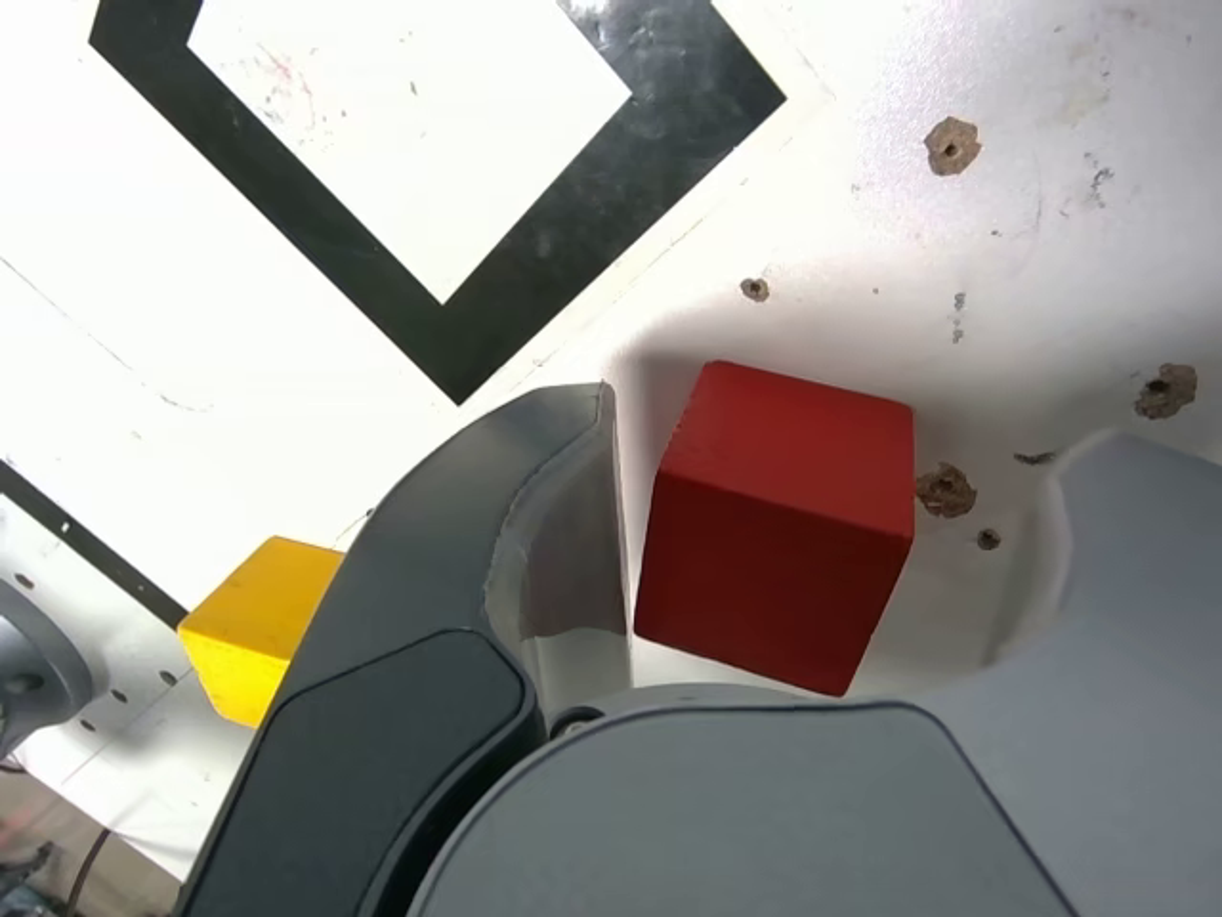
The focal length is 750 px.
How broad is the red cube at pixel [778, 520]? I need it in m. 0.040 m
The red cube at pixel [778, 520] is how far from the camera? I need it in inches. 4.5 in
